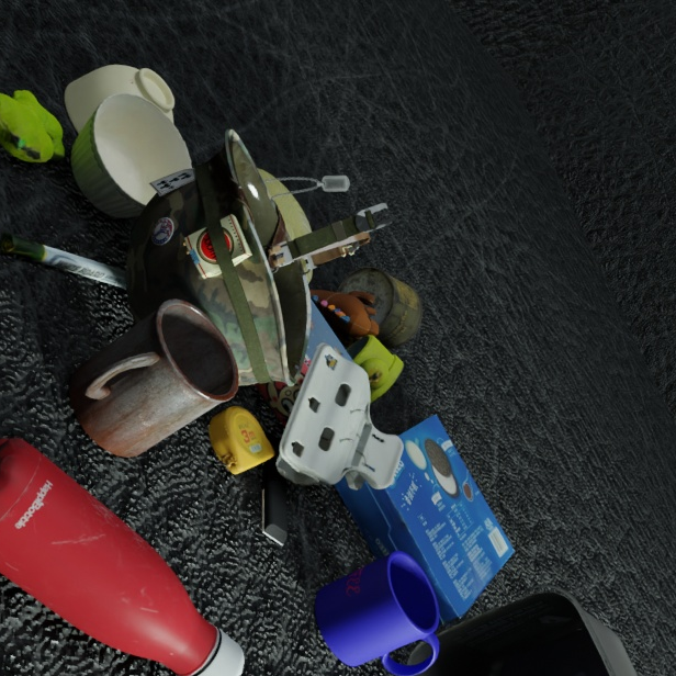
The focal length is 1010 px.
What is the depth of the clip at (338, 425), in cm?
98.1
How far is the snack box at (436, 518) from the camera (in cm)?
114.4
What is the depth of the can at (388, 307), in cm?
128.4
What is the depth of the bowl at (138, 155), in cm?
95.3
